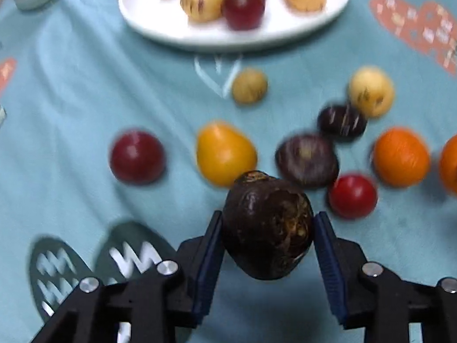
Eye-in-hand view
### how far and which way, in camera directions (left/right, up/down, forward/back), is the dark brown fruit at <268, 227> from the white plate at <146, 15>? Give it in inches. Use signs: + is right and down and forward.
[+4.9, +6.6, -5.0]

### Is the width of the dark brown fruit at <268, 227> shorter than 2.1 in? Yes or no?
yes

